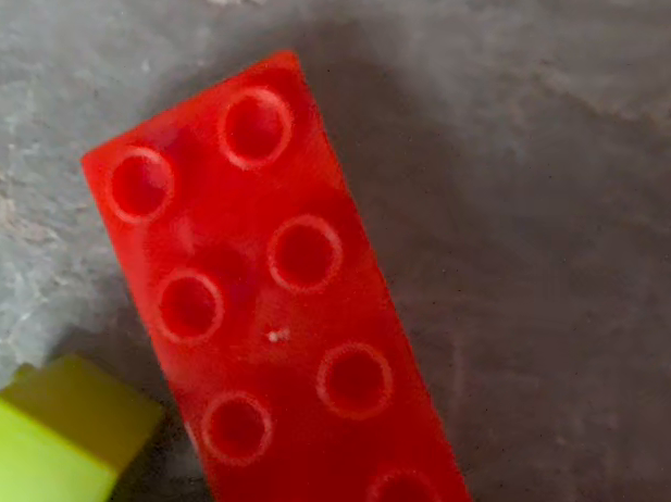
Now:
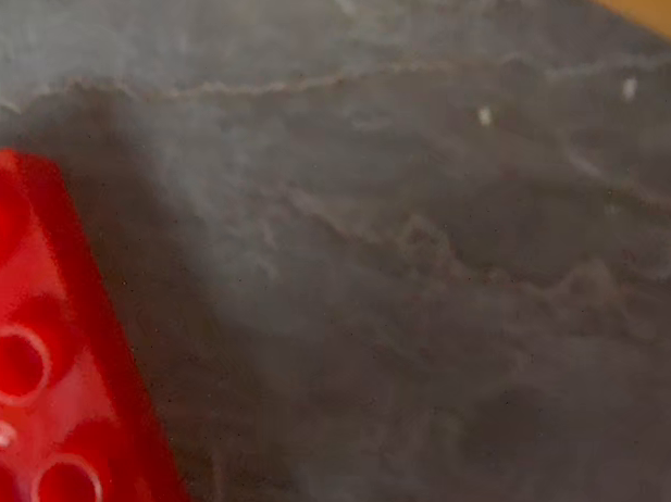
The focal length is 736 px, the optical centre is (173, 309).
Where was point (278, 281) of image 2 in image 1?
[528, 162]
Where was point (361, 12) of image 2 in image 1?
out of view
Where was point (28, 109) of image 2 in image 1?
out of view
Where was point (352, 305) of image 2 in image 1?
[606, 184]
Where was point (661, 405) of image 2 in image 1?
out of view
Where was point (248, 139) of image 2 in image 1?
[499, 20]
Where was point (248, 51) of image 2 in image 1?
out of view
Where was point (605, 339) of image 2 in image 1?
out of view
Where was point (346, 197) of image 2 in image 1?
[601, 74]
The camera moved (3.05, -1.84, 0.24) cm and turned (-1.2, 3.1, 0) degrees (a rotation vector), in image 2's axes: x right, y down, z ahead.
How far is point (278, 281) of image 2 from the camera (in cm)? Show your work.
Same point in image 1: (528, 162)
Lens distortion: small, but non-square pixels can throw off triangulation
Estimated depth: about 10.6 cm
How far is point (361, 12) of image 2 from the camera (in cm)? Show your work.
Same point in image 1: out of view, so can't triangulate
Estimated depth: about 10.1 cm
